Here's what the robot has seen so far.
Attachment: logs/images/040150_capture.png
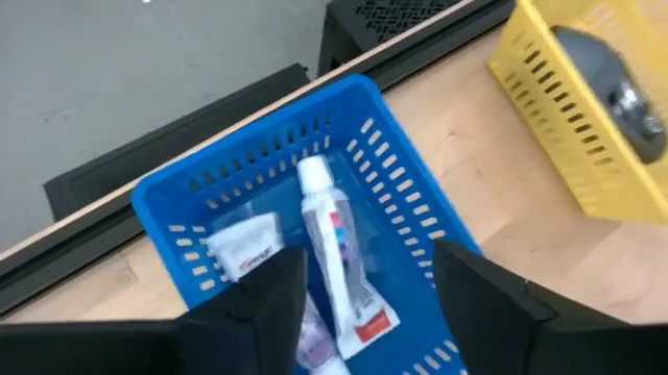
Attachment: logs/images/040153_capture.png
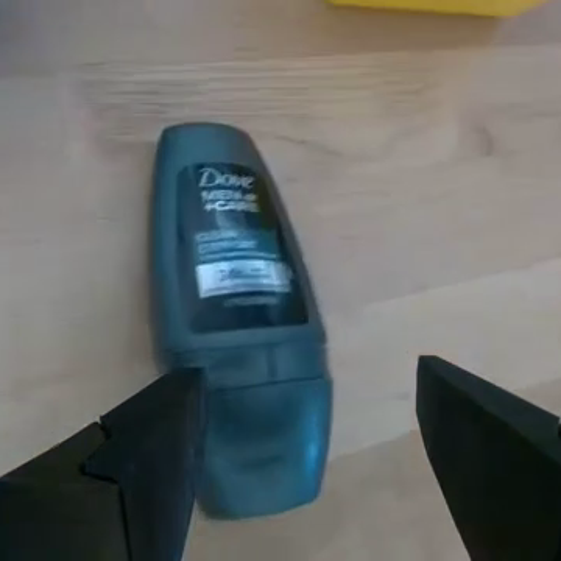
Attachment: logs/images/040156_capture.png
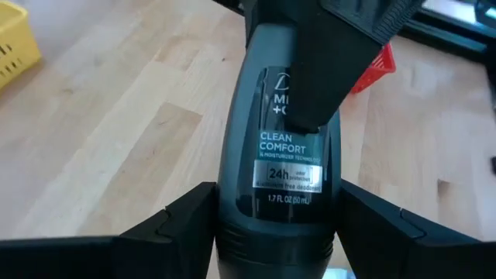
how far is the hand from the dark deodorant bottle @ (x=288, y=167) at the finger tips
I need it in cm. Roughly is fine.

Approximately 3 cm

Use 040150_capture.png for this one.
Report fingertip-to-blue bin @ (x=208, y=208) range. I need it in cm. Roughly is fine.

Approximately 10 cm

